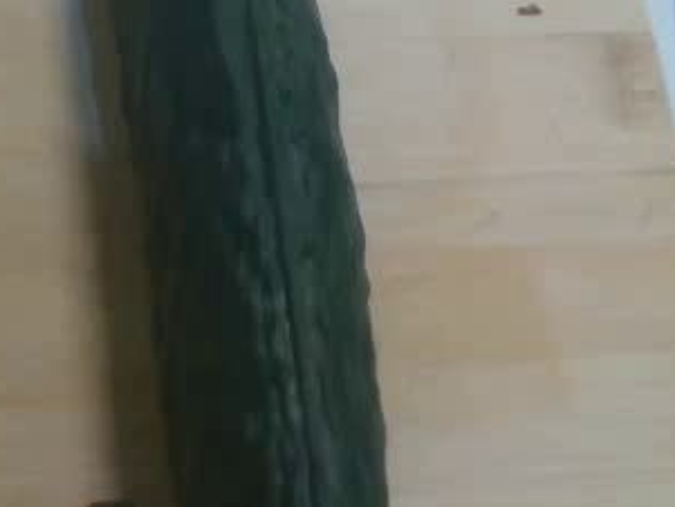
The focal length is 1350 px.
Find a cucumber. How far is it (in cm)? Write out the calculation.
Position in the image: (263, 344)
Endpoints: (150, 282), (362, 254)
Span in pixels = √((362 − 150)² + (282 − 254)²) = 214 px
Actual span ≈ 3.8 cm
Distance from the camera = focal length × actual span / span in pixels = 1350 × 3.8 / 214 = 24.0 cm
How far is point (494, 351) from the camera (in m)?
0.27
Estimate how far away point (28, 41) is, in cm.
26.9
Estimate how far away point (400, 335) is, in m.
0.26
